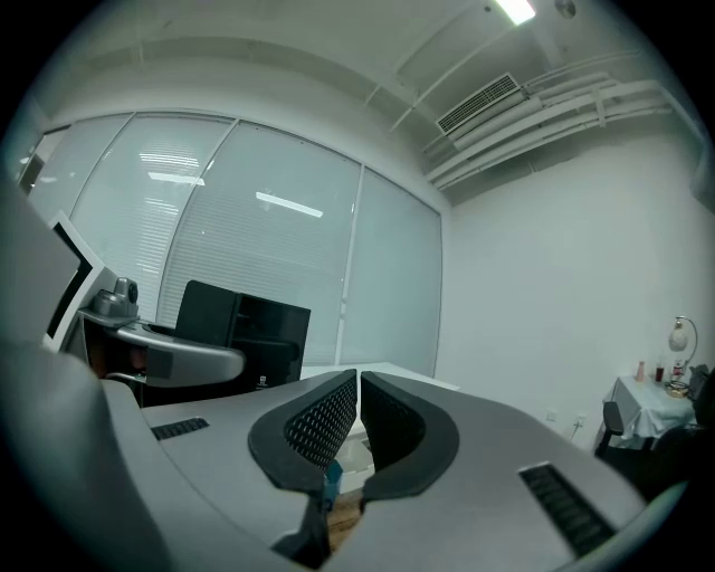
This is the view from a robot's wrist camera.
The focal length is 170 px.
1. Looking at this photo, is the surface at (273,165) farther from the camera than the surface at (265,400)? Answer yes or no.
yes
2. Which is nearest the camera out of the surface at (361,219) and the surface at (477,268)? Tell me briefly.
The surface at (361,219) is closest.
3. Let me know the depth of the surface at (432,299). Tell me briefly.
Roughly 1.60 m.
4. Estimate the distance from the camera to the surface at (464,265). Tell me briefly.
About 1.70 m.
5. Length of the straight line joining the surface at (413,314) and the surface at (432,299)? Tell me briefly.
Somewhere around 0.32 m.
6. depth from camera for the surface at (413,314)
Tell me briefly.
Close to 1.45 m.
